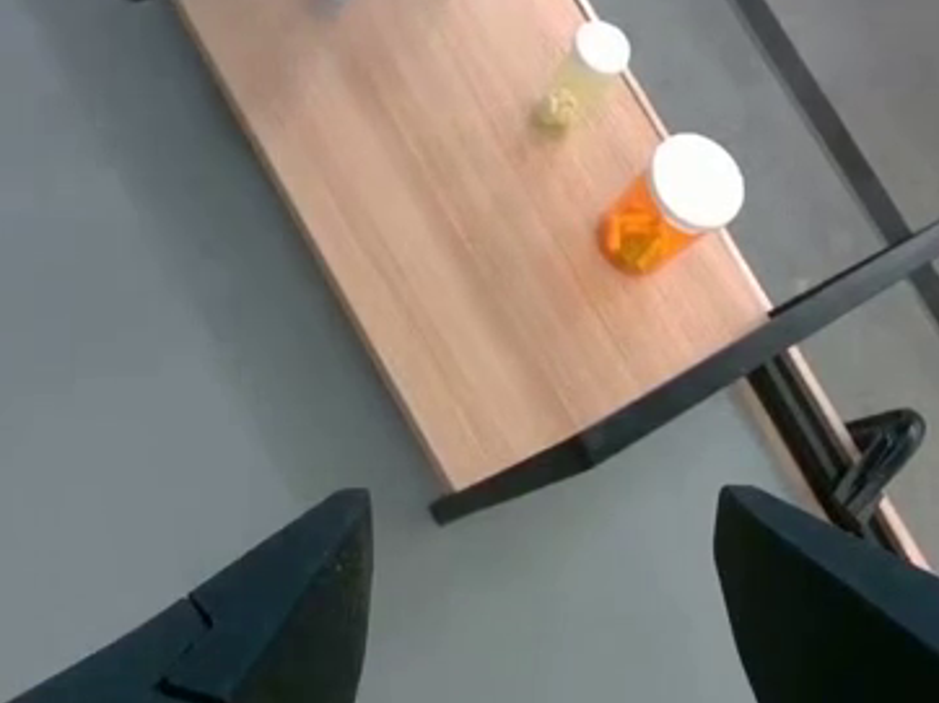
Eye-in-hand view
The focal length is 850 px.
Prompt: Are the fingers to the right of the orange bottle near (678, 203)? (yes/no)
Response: No

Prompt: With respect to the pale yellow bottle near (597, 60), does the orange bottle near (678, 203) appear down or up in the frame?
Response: Down

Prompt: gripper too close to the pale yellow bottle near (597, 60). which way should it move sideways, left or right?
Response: Left

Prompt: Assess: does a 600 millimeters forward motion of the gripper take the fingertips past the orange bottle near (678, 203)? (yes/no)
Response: Yes

